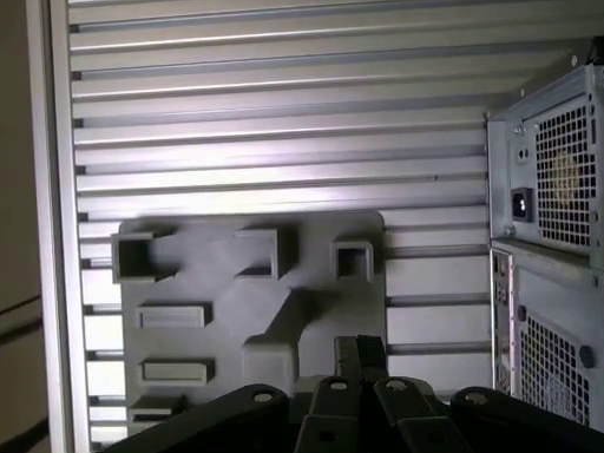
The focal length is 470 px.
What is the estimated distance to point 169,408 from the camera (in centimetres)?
37.4

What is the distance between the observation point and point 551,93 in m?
0.249

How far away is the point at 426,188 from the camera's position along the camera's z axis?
368 millimetres

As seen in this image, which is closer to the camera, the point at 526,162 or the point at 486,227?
the point at 526,162

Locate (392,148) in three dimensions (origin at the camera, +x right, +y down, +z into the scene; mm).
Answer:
(72, -63, 369)

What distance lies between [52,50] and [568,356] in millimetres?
450

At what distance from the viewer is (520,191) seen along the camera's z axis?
319 mm

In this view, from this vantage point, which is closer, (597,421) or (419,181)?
(597,421)

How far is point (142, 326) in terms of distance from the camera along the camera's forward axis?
387mm

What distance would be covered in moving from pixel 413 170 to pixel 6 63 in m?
1.285

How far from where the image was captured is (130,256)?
0.371m

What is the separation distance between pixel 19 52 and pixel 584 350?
4.706 feet

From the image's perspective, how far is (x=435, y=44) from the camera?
359mm

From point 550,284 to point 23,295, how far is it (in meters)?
1.356

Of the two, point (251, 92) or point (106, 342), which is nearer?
point (251, 92)

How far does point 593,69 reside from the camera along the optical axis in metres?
0.195

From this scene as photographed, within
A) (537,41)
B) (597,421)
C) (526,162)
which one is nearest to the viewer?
(597,421)

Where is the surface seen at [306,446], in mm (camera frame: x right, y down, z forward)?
(1, 41, 88)

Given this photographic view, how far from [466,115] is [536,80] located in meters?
0.106

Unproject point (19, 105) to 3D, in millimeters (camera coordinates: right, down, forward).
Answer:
(-743, -318, 1236)

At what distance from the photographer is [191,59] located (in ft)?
1.257

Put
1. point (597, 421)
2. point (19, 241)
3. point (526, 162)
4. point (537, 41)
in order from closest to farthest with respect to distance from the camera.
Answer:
point (597, 421) < point (526, 162) < point (537, 41) < point (19, 241)

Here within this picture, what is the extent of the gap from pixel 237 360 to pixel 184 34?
0.271 metres
